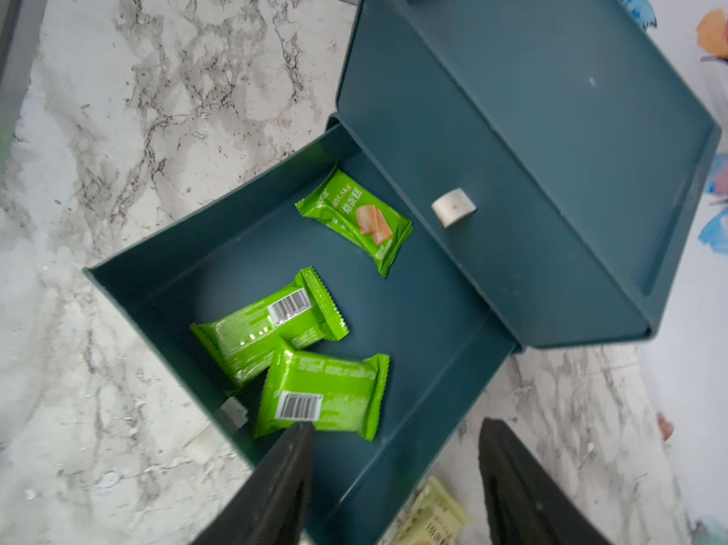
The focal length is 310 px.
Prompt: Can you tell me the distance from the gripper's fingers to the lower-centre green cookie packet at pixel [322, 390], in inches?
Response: 4 in

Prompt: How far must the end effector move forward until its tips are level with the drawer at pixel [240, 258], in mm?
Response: 134 mm

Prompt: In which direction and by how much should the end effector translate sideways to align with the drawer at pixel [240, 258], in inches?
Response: 4 in left

